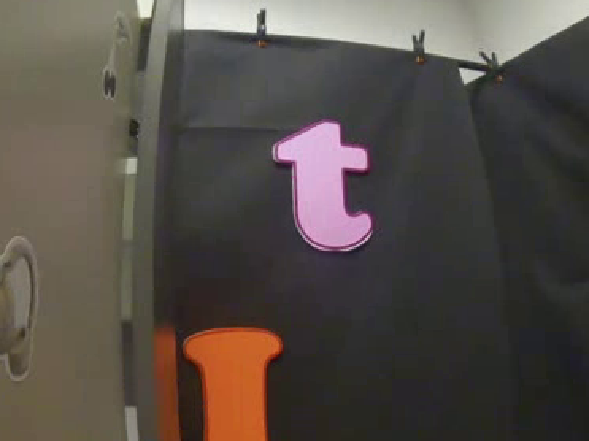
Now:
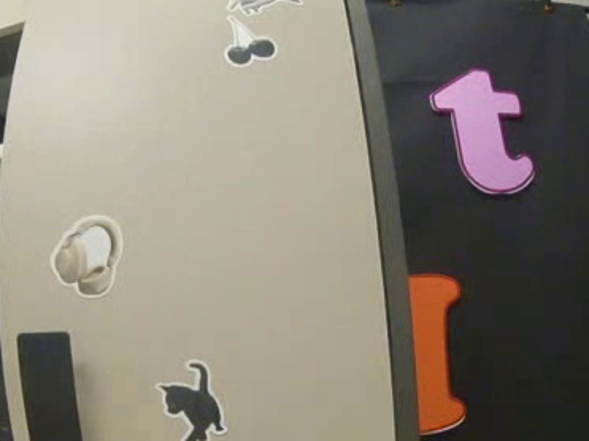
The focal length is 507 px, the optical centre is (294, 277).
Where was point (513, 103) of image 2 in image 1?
[360, 158]
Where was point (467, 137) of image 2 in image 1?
[306, 190]
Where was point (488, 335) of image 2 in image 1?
[306, 390]
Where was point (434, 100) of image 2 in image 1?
[276, 151]
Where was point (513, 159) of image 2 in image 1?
[352, 216]
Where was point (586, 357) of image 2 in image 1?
[410, 417]
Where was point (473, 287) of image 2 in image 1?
[294, 343]
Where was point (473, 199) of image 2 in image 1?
[303, 254]
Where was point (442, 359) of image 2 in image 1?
[260, 412]
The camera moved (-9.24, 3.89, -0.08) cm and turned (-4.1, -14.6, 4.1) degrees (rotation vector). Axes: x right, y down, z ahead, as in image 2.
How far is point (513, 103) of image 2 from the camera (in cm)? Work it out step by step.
Match in image 1: (360, 158)
Lens distortion: too large to triangulate
Depth ~ 90.9 cm
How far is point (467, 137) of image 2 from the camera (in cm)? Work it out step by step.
Match in image 1: (306, 190)
Lens distortion: too large to triangulate
Depth ~ 91.1 cm
